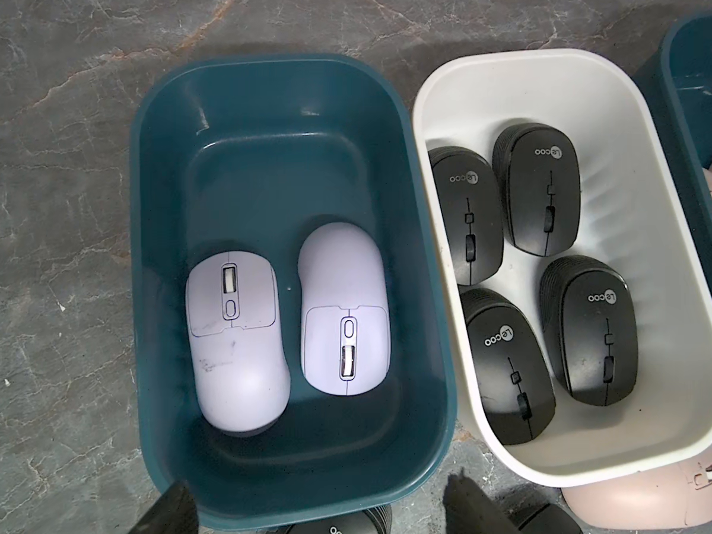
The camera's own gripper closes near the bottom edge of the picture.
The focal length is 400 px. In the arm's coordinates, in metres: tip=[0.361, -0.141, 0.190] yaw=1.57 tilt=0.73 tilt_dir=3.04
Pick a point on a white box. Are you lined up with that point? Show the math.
White box: at (666, 289)
Where the gripper would land if lowered vertically: (299, 437)
Error right in the picture ≈ 0.237 m
Error up in the picture ≈ 0.085 m
Picture right, in the arm's axes = (cos(yaw), sin(yaw)) = (cos(1.57), sin(1.57)) = (0.001, 1.000)
Picture up, in the arm's axes = (-sin(yaw), cos(yaw)) = (-1.000, 0.001)
Move = error right × picture right + error up × picture up = 0.237 × (0.001, 1.000) + 0.085 × (-1.000, 0.001) = (-0.085, 0.237) m
New position = tip + move = (0.361, -0.141) + (-0.085, 0.237) = (0.276, 0.096) m
Distance to move = √((-0.085)² + 0.237²) = 0.252 m
Lined up (within 0.02 m)? 0.252 ≥ 0.02, so no
